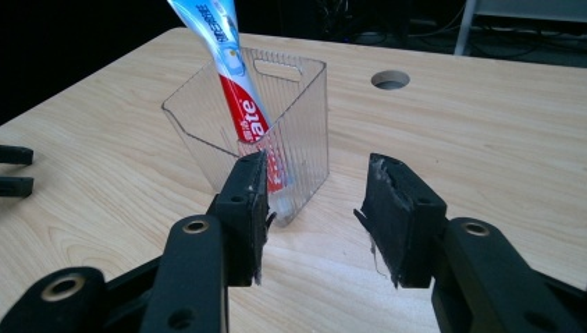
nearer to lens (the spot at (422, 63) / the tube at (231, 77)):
the tube at (231, 77)
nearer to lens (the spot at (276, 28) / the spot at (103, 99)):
the spot at (103, 99)
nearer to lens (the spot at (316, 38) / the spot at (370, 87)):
the spot at (370, 87)
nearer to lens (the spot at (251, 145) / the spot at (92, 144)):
the spot at (251, 145)
